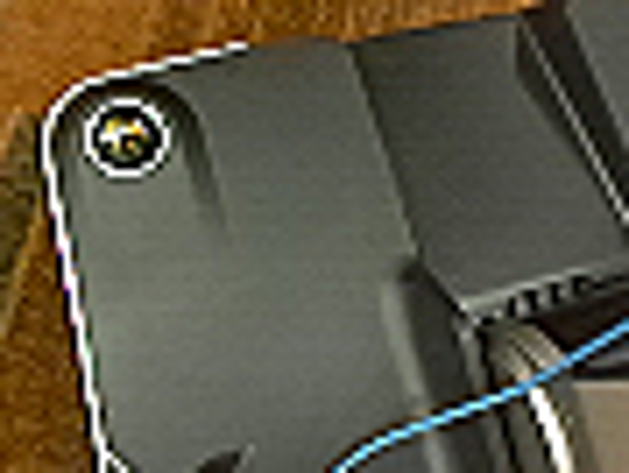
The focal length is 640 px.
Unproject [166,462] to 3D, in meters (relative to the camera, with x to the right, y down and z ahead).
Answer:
(-0.088, 0.134, 0.393)

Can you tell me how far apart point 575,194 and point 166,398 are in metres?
0.346

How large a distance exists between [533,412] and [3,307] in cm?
54.4

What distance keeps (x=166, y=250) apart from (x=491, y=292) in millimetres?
231

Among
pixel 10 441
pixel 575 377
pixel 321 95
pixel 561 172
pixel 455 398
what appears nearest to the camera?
pixel 575 377

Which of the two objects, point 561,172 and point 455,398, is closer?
point 455,398

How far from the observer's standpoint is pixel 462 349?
0.406 m

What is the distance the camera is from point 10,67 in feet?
2.332

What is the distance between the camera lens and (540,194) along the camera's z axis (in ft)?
1.644

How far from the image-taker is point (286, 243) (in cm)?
43.0

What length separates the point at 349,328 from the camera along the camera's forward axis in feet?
1.373

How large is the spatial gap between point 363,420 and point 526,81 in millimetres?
322

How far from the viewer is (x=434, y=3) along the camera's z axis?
2.592ft

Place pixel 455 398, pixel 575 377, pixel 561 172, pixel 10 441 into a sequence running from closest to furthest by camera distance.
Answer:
pixel 575 377 → pixel 455 398 → pixel 561 172 → pixel 10 441

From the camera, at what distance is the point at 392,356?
1.359 feet

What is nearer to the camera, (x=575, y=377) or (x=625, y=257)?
(x=575, y=377)

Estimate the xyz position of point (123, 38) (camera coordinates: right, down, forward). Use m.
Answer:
(-0.207, -0.217, 0.700)

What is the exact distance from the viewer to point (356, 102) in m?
0.462

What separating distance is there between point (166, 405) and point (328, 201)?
0.167 m

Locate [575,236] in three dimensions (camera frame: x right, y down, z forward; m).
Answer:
(0.205, 0.000, 0.494)

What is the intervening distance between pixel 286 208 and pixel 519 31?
0.283 m

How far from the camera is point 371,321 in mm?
420
